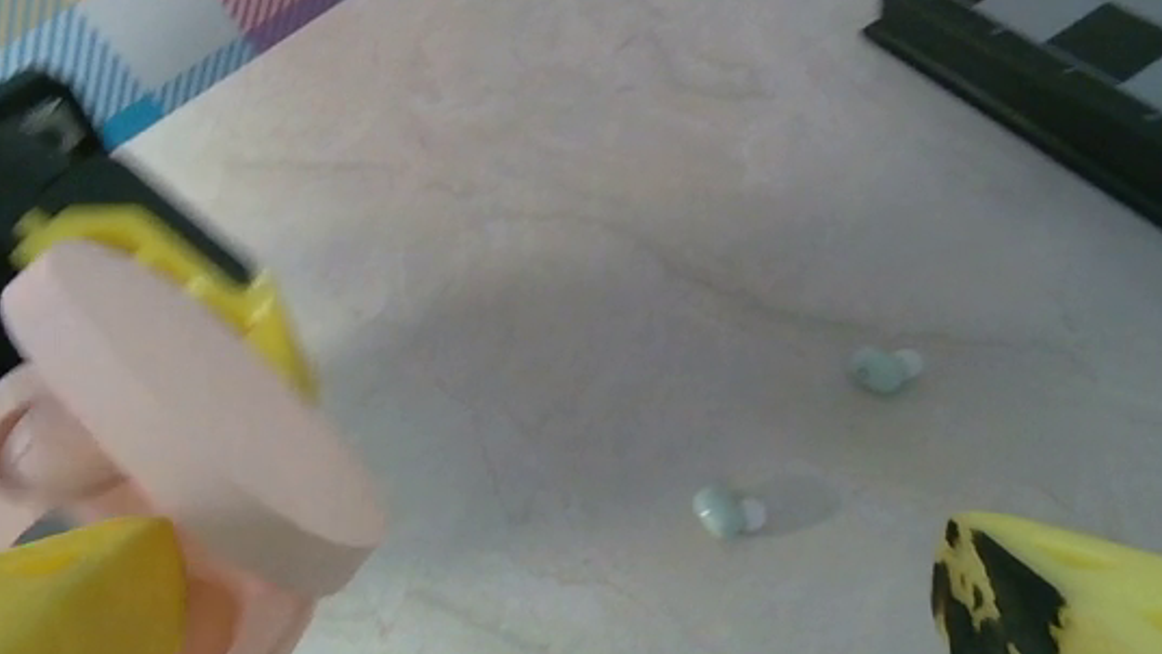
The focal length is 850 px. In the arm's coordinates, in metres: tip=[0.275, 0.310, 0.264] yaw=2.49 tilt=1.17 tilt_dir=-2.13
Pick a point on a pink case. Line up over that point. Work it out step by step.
Pink case: pixel (137, 408)
Where the gripper would land: below the image
Gap right in the image ~ -0.044 m
Gap up in the image ~ 0.014 m
Image right, in the arm's axes = (cos(yaw), sin(yaw)) = (cos(2.49), sin(2.49)) = (-0.795, 0.606)
Image up, in the arm's axes = (-sin(yaw), cos(yaw)) = (-0.606, -0.795)
Move = gap right * image right + gap up * image up = -0.044 * (-0.795, 0.606) + 0.014 * (-0.606, -0.795) = (0.026, -0.038) m
New position = tip + move = (0.275, 0.310) + (0.026, -0.038) = (0.301, 0.272) m
Length of the move = sqrt(0.026**2 + (-0.038)**2) = 0.046 m
Lined up before the move (within 0.02 m)? 0.046 >= 0.02, so no
